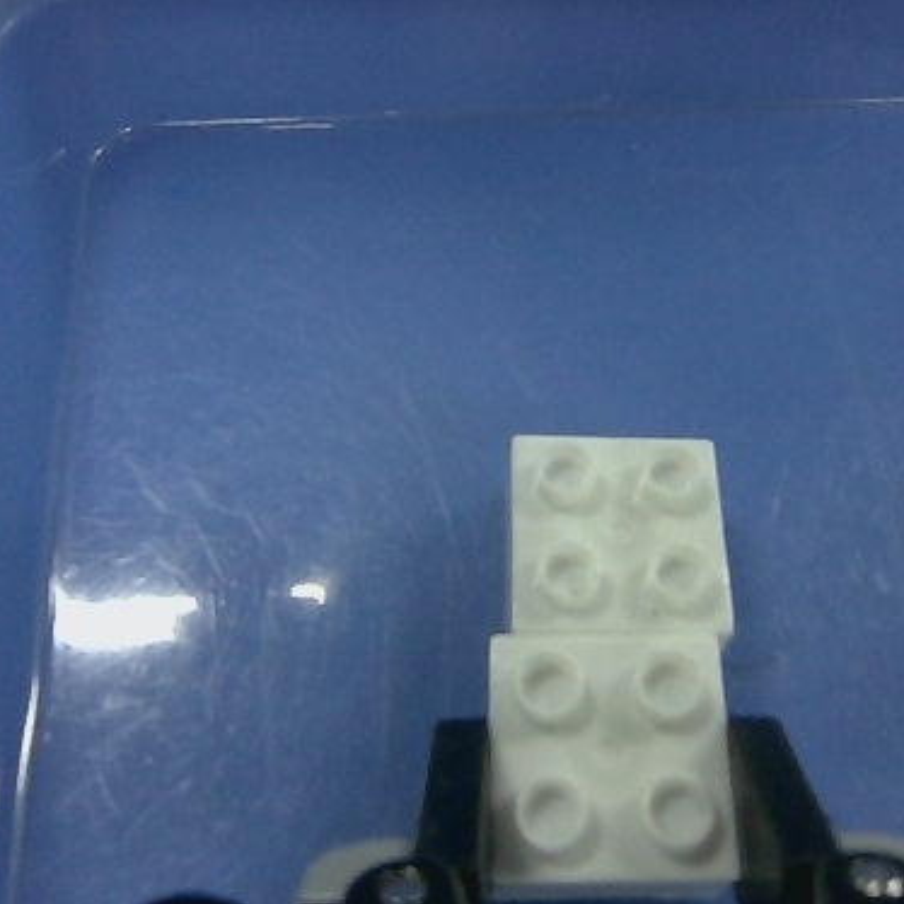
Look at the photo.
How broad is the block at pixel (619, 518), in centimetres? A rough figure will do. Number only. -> 3
